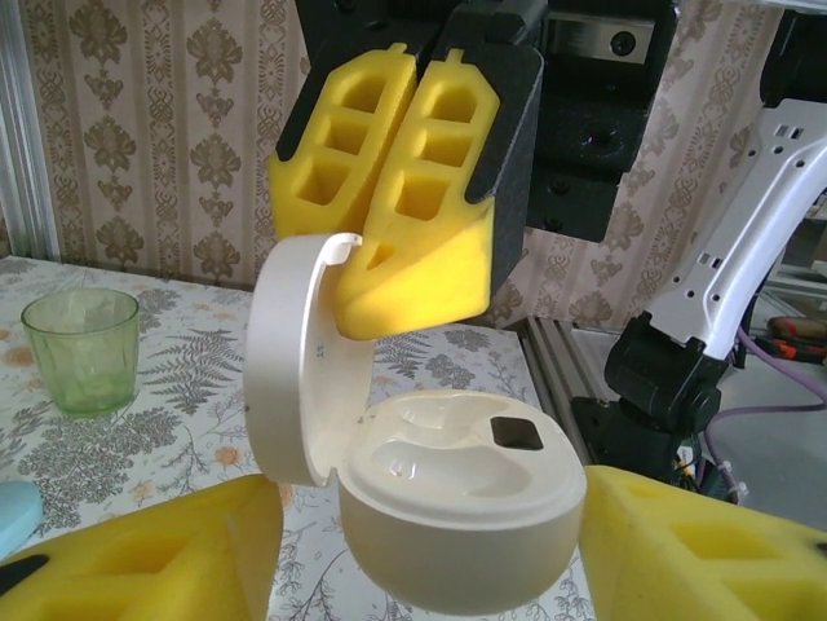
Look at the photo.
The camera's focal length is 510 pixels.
The maximum extent of the green cup at pixel (73, 362) is roughly 111 millimeters.
The camera sees the white charging case at pixel (460, 523) at a depth of 74 millimeters.
